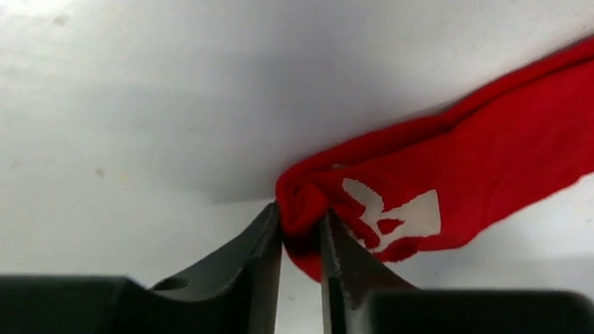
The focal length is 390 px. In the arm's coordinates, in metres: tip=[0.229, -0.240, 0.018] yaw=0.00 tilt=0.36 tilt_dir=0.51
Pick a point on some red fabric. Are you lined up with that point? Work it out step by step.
Red fabric: pixel (441, 176)
Where the gripper would land: (301, 212)
Gap right in the picture ≈ 0.060 m
Gap up in the picture ≈ 0.003 m
Picture right, in the arm's axes = (cos(yaw), sin(yaw)) = (cos(0.00), sin(0.00)) = (1.000, 0.000)
Picture up, in the arm's axes = (-sin(yaw), cos(yaw)) = (0.000, 1.000)
Move = gap right * picture right + gap up * picture up = 0.060 * (1.000, 0.000) + 0.003 * (0.000, 1.000) = (0.060, 0.003) m
Goal = tip + move = (0.229, -0.240) + (0.060, 0.003) = (0.289, -0.237) m
Distance to move = sqrt(0.060^2 + 0.003^2) = 0.060 m
Lined up (within 0.02 m)? 0.060 >= 0.02, so no
